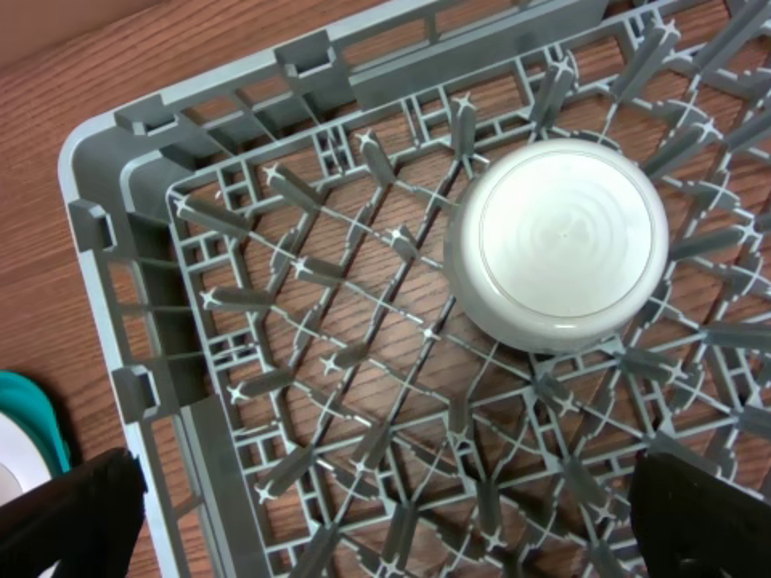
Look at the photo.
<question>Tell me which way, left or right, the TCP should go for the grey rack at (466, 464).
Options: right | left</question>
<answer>right</answer>
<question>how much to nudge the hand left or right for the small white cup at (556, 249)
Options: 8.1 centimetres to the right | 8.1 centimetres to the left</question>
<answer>8.1 centimetres to the right</answer>
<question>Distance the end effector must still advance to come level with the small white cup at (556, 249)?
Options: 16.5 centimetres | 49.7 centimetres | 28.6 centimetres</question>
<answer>16.5 centimetres</answer>
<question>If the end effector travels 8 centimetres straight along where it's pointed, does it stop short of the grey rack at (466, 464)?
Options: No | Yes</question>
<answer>Yes</answer>
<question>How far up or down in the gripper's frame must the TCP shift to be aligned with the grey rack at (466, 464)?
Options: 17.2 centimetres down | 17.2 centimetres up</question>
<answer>17.2 centimetres down</answer>
